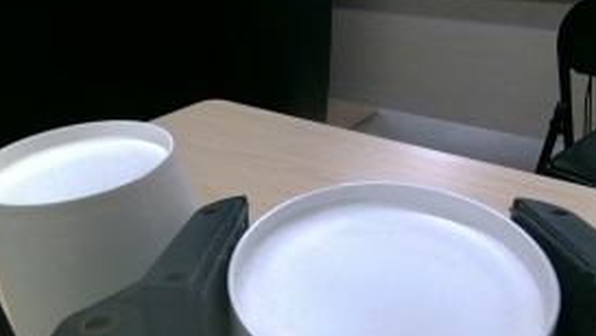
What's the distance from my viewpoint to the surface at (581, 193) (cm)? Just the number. 39
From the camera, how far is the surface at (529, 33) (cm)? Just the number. 133
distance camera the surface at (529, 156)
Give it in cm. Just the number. 138
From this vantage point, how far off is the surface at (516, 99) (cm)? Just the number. 142
